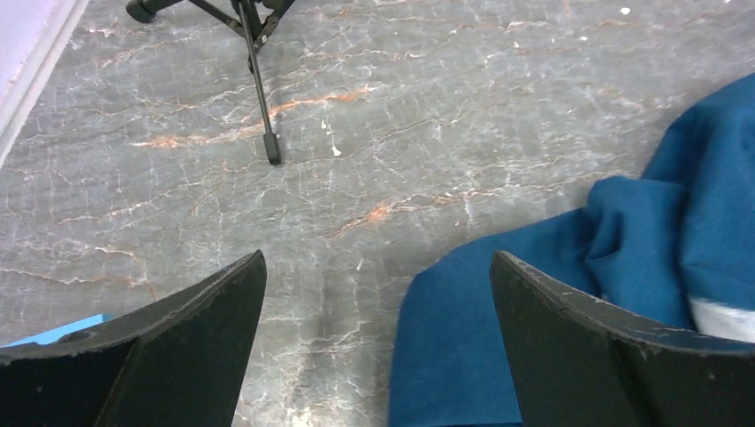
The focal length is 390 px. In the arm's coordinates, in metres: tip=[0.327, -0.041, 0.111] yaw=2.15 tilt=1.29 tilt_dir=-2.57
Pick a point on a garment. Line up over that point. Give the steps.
Garment: pixel (653, 248)
Where the gripper would land: (376, 307)
Offset right in the image ≈ 0.155 m
Offset up in the image ≈ 0.023 m
Image right, in the arm's axes = (cos(yaw), sin(yaw)) = (cos(2.15), sin(2.15)) = (-0.547, 0.837)
Image up, in the arm's axes = (-sin(yaw), cos(yaw)) = (-0.837, -0.547)
Move = offset right × image right + offset up × image up = 0.155 × (-0.547, 0.837) + 0.023 × (-0.837, -0.547) = (-0.104, 0.117) m
Target = tip + move = (0.327, -0.041) + (-0.104, 0.117) = (0.223, 0.076) m
Length of the move = √((-0.104)² + 0.117²) = 0.157 m
Already lined up (within 0.02 m)? 0.157 ≥ 0.02, so no
